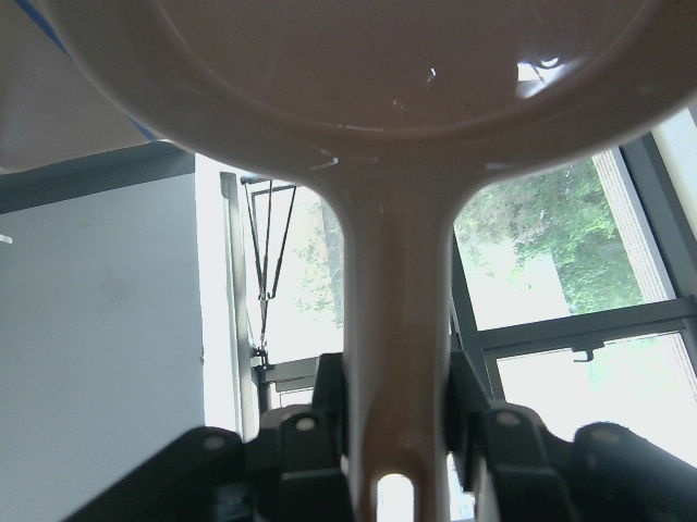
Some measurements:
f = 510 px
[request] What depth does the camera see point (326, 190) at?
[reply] About 16.1 centimeters
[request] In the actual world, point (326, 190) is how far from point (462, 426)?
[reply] About 8.1 centimeters
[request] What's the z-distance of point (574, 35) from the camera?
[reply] About 17.9 centimeters
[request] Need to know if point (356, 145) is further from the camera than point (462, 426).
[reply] Yep
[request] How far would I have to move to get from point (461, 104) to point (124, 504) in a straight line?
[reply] About 15.5 centimeters
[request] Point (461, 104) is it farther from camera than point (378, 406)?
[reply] Yep
